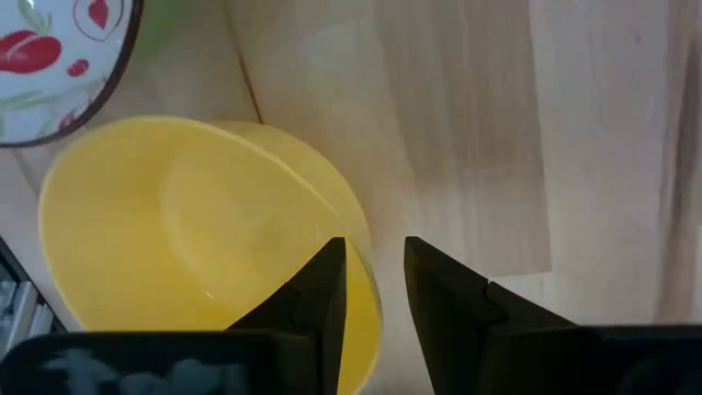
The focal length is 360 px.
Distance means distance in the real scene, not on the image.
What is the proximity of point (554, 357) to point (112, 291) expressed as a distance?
16.5 cm

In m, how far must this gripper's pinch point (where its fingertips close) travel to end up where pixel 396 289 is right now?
0.043

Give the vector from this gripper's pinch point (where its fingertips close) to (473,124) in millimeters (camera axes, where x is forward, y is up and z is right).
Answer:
(3, 41, 28)

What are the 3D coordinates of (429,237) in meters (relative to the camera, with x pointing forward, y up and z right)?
(0.132, -0.015, 0.030)

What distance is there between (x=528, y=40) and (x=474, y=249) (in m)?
0.070

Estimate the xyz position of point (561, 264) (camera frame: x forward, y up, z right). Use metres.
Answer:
(0.123, -0.024, 0.074)

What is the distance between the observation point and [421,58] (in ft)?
0.352

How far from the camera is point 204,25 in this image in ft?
0.400

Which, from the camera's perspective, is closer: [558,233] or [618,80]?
[618,80]

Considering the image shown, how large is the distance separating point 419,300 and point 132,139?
0.368 feet

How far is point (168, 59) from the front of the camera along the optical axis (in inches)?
5.16

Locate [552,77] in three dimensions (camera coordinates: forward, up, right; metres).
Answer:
(0.101, 0.034, 0.058)

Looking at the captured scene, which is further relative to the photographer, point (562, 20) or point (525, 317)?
point (562, 20)

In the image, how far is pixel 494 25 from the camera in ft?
0.325

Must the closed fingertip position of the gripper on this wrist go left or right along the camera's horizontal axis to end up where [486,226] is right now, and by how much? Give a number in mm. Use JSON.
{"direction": "right", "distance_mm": 37}

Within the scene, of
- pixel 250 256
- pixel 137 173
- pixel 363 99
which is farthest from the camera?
pixel 250 256

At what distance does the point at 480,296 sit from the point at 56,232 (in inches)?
5.85

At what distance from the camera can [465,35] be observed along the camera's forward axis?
0.102 m

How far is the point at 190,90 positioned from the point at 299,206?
0.060 m

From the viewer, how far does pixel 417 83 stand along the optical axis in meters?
0.111

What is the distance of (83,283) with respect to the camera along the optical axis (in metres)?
0.142

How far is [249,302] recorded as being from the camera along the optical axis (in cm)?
17.2

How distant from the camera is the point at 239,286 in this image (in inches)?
6.71

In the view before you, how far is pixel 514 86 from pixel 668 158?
48mm

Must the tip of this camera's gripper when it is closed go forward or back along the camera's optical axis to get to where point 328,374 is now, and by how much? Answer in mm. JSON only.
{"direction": "back", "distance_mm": 42}

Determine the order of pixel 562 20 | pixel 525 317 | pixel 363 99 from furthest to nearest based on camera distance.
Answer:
1. pixel 363 99
2. pixel 562 20
3. pixel 525 317
